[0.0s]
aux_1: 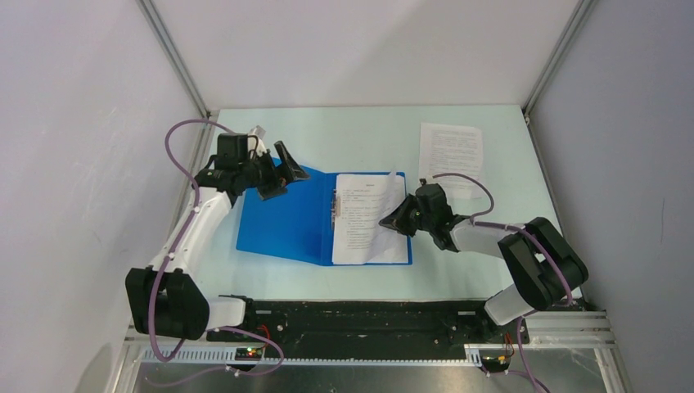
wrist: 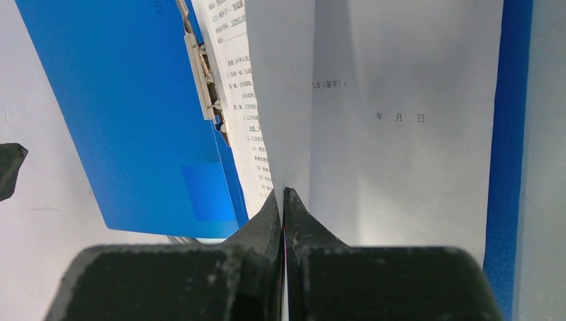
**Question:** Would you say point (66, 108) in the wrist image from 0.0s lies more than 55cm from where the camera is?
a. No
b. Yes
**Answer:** a

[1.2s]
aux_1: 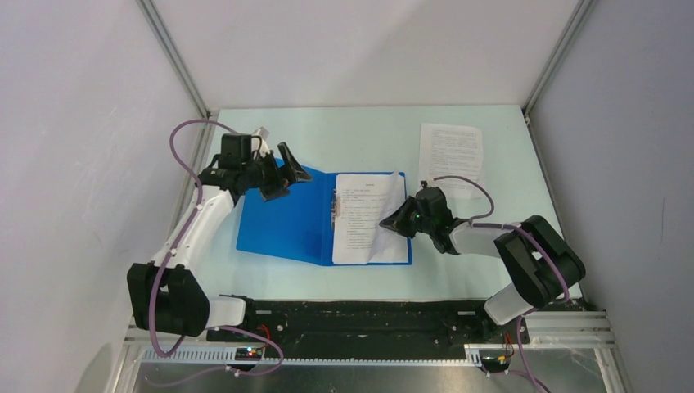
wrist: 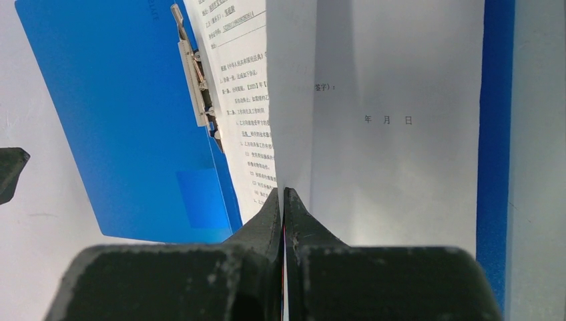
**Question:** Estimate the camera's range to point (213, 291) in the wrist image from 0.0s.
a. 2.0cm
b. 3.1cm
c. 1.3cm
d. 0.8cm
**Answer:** b

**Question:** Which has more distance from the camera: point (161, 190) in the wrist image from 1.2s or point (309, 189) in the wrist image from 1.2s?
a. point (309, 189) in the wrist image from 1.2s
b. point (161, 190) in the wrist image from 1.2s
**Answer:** b

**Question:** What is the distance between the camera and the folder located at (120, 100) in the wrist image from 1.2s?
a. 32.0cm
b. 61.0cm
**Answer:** a

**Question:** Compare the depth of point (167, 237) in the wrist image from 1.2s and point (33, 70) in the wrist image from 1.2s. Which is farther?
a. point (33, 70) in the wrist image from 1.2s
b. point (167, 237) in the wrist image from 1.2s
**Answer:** a

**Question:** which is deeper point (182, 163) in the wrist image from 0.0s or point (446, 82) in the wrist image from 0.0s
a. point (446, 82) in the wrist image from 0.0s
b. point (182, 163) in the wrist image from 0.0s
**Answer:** b

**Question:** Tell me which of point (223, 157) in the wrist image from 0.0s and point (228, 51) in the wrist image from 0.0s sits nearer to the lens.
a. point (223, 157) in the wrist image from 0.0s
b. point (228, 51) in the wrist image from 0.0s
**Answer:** b

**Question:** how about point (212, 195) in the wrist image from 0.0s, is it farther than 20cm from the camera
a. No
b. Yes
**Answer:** b

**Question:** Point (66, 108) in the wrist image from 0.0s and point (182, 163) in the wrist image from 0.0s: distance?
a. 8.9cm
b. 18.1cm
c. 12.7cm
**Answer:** b

